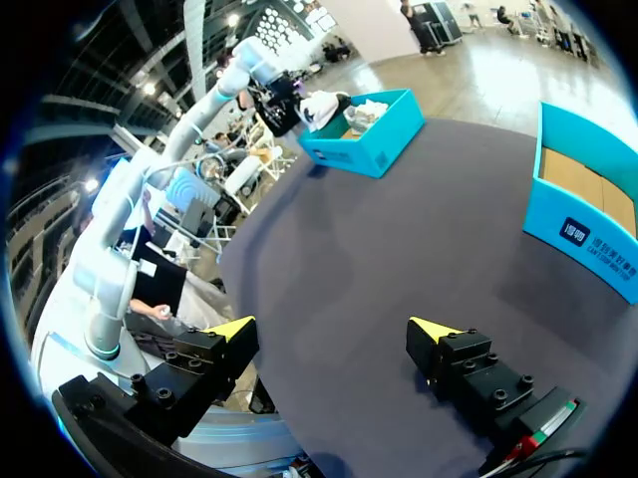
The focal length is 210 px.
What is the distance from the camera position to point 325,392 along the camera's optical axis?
1.170 feet

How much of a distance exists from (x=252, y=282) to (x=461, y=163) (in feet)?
2.43

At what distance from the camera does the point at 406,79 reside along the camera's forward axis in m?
2.60

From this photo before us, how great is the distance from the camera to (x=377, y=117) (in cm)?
60.4

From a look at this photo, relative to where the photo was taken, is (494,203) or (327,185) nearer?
(494,203)

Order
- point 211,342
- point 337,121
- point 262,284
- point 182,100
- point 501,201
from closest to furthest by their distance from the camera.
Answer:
point 211,342 < point 501,201 < point 262,284 < point 337,121 < point 182,100

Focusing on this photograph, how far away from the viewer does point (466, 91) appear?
1.70 m

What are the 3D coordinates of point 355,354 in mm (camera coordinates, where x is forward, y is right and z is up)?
(373, 44, -216)

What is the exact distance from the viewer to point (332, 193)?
2.192ft

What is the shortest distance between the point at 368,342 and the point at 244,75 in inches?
32.80

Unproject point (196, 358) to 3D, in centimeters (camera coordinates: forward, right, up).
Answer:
(6.3, -5.5, -4.6)

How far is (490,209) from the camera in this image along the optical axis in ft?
1.13

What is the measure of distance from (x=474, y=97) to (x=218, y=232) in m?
4.11

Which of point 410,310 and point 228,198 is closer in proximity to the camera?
point 410,310

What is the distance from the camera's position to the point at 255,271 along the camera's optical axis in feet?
2.32

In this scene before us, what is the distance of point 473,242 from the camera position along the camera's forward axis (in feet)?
1.13

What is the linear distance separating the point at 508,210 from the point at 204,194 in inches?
139.74

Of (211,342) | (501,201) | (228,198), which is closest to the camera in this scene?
(211,342)

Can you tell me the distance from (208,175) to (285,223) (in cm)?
286.6

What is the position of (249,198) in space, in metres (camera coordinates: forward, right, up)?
(3.341, -1.428, 0.794)

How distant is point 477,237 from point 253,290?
2.162 feet

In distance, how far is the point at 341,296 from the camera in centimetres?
46.1

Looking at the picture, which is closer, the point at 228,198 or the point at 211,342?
the point at 211,342
